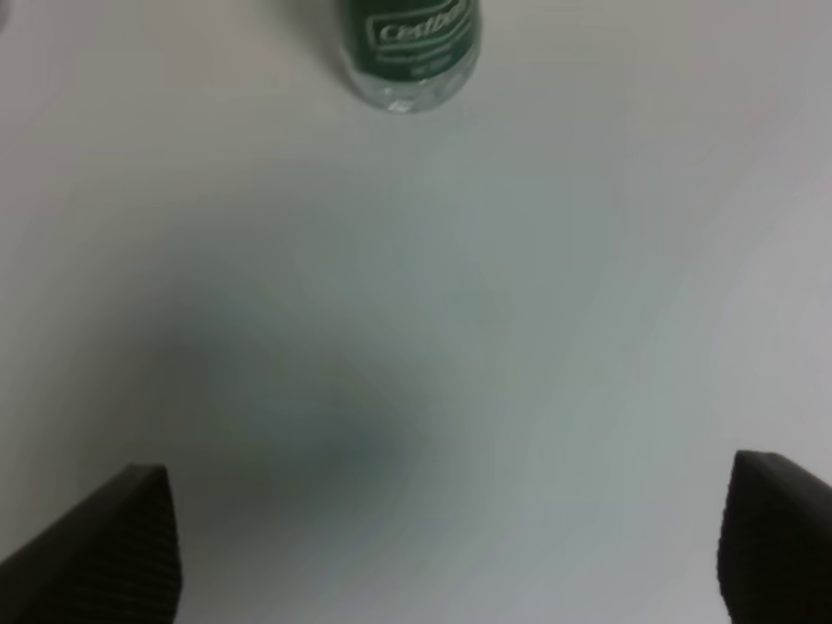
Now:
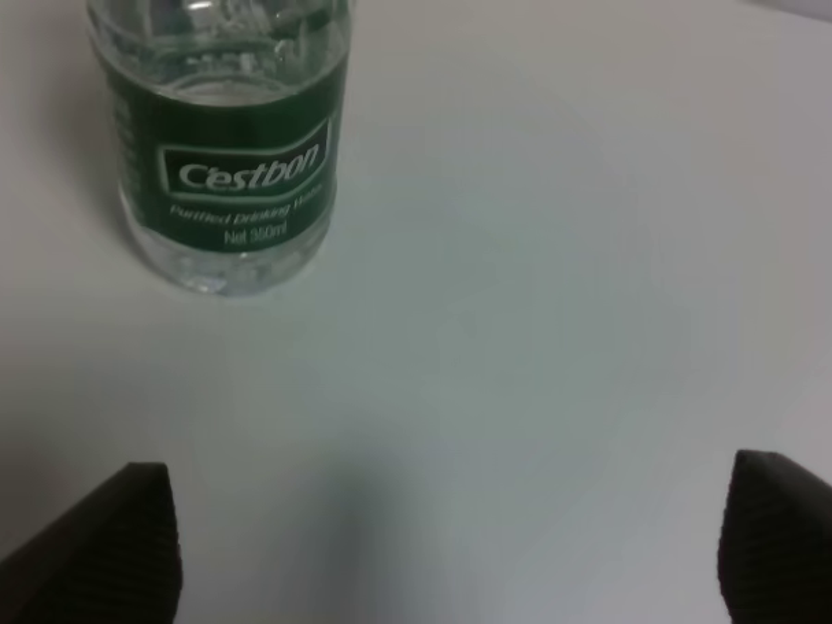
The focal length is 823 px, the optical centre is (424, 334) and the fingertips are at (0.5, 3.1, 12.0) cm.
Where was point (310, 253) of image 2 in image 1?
[468, 72]
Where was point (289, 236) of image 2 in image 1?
[454, 62]
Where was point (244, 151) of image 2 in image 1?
[420, 11]
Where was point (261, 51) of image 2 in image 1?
out of view
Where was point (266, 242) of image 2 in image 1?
[439, 69]
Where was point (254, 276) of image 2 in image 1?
[432, 96]
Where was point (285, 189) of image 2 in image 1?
[447, 31]
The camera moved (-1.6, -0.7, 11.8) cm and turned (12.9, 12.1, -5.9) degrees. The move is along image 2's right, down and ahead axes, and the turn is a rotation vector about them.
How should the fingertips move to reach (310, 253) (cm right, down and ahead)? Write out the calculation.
In image 1: (468, 72)
Lens distortion: small
Without the rotation = (468, 72) rotated by (-12.9, -12.1, 5.9) degrees = (311, 261)
Shift in y = 261 − 253 = 8 px, too small to triangulate
Estimated depth ≈ 24.8 cm
Right of the camera = (x − centre x) × depth ÷ focal length = (310 − 424) × 24.8 ÷ 823 = -3.4 cm
Down from the camera = (y − centre y) × depth ÷ focal length = (253 − 334) × 24.8 ÷ 823 = -2.4 cm
Offset = (right, down, depth) − fingertips = (-3.4, -2.4, 24.8) − (0.5, 3.1, 12.0) = (-3.9, -5.5, 12.8) cm
Is that point where the fingertips would close? no
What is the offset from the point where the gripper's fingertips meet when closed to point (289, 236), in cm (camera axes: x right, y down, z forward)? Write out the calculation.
In image 1: (454, 62)
Lens distortion: small, but the parallax is too slight for a reliable depth
Estimated depth ≈ 22.8 cm
Right of the camera = (x − centre x) × depth ÷ focal length = (289 − 424) × 22.8 ÷ 823 = -3.7 cm
Down from the camera = (y − centre y) × depth ÷ focal length = (236 − 334) × 22.8 ÷ 823 = -2.7 cm
Offset = (right, down, depth) − fingertips = (-3.7, -2.7, 22.8) − (0.5, 3.1, 12.0) = (-4.2, -5.8, 10.8) cm
Is that point where the fingertips would close? no
